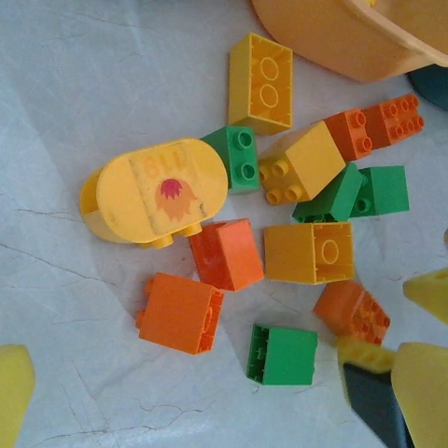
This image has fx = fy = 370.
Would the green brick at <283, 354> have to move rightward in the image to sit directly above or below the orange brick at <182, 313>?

no

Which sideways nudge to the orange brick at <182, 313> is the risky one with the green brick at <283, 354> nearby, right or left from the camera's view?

right

